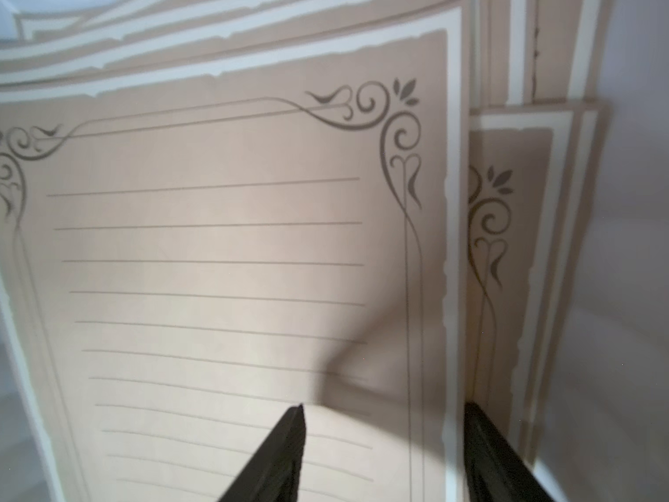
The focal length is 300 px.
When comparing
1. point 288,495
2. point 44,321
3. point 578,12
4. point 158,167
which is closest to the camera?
point 578,12

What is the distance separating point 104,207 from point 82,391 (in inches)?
3.02

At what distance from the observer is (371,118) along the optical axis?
0.254ft

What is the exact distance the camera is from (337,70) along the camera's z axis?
79mm

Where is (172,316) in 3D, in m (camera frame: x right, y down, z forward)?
(-0.058, 0.023, 0.117)

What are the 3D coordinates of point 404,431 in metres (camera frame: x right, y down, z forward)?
(0.023, 0.054, 0.092)

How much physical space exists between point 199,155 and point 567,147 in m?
0.103

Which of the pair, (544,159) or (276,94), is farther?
(276,94)

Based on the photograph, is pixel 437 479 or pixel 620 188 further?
pixel 437 479

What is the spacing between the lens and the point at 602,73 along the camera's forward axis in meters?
0.060

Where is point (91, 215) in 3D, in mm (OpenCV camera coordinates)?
(-85, -12, 119)

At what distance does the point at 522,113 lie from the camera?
65mm

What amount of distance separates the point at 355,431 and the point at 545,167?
9.3cm

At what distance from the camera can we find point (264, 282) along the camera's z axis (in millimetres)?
100

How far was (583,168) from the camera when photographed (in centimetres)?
6.5

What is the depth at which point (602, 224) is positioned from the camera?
0.066m

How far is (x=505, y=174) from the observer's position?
69 millimetres

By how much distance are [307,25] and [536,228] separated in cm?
7.8

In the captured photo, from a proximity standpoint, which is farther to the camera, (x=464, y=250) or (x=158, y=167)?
(x=158, y=167)

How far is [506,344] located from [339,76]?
8.3cm

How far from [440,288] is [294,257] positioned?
45 mm

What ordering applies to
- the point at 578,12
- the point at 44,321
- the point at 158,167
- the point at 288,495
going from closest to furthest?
1. the point at 578,12
2. the point at 288,495
3. the point at 158,167
4. the point at 44,321

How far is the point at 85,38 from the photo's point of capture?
0.106 m
